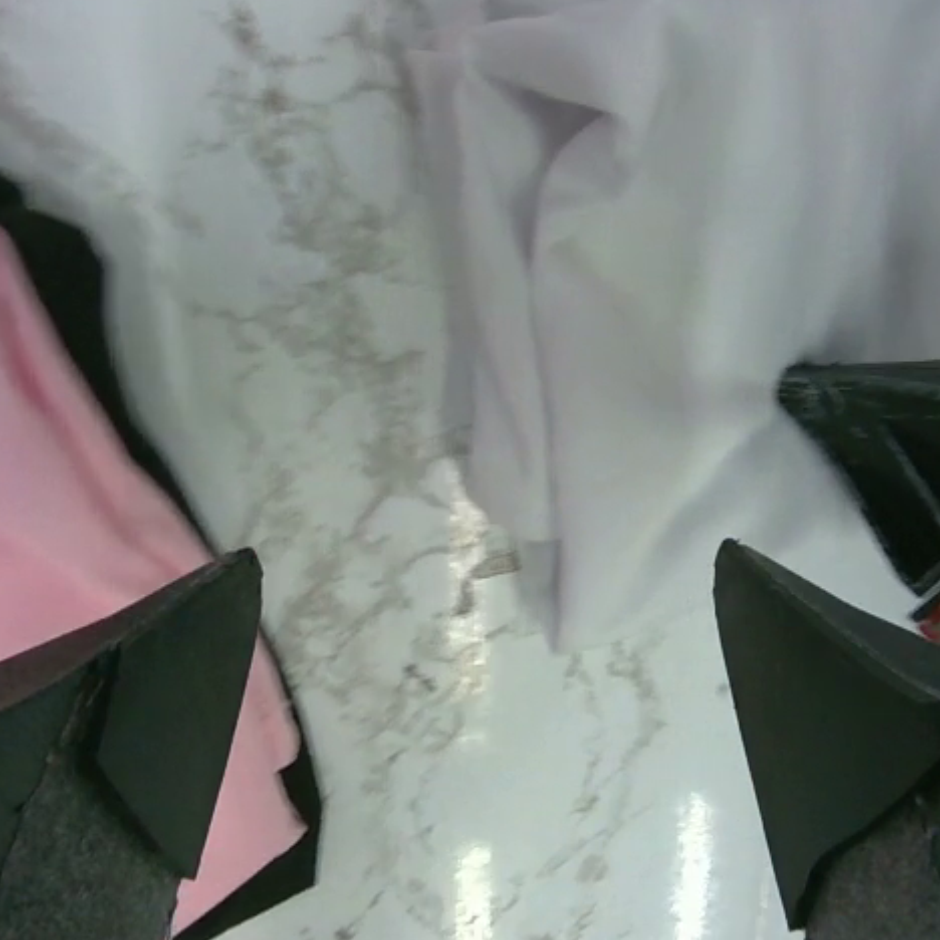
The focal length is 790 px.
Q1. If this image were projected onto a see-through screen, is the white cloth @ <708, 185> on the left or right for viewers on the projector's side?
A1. Right

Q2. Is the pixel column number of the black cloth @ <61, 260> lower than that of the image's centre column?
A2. Yes

